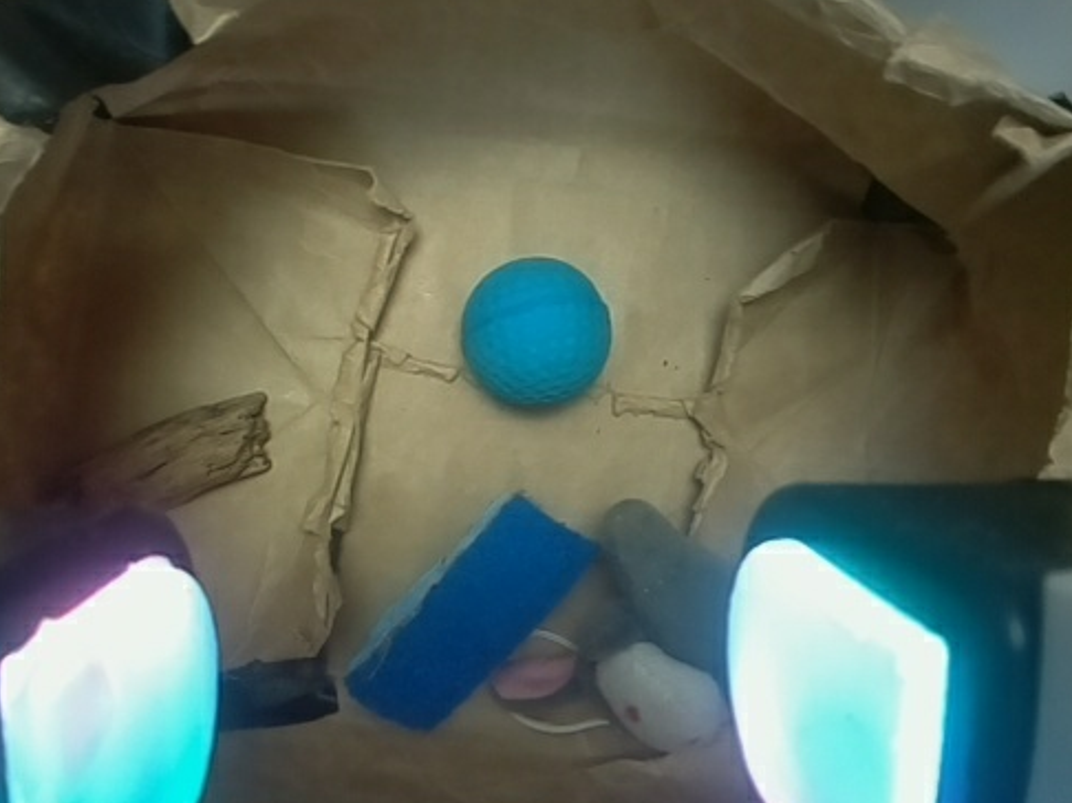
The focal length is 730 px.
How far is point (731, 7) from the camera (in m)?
0.157
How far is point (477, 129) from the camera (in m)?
0.223
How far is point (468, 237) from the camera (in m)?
0.222
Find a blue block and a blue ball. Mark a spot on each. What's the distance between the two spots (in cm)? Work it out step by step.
Blue block: pixel (473, 612), depth: about 19.7 cm
Blue ball: pixel (539, 334), depth: about 19.3 cm
Gap across the image: about 7.8 cm
Depth gap = 19.7 - 19.3 = 0.4 cm
Distance = sqrt(gap across the image^2 + depth gap^2) = sqrt(7.8^2 + 0.4^2) = 7.8 cm
